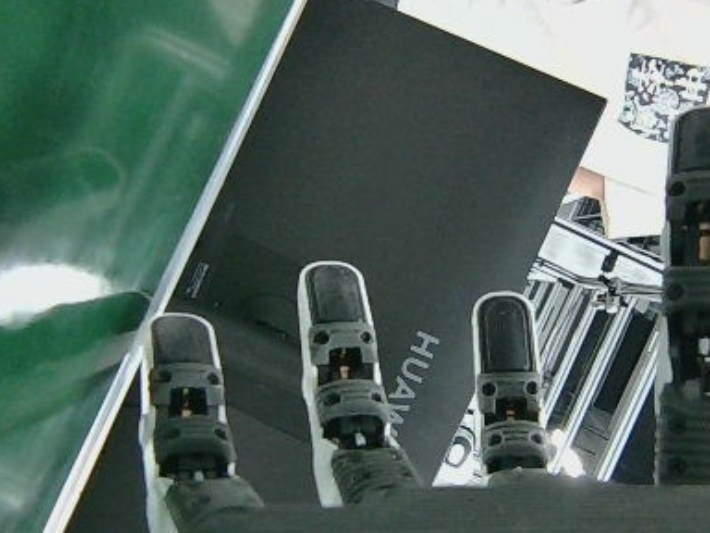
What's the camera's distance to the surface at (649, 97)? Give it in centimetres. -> 114.2 centimetres
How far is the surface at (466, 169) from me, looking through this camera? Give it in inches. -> 24.9 inches
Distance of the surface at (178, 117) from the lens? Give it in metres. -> 0.180 metres
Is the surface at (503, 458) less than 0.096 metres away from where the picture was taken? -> no
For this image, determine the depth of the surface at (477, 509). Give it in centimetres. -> 9.3 centimetres
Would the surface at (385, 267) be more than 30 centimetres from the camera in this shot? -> yes
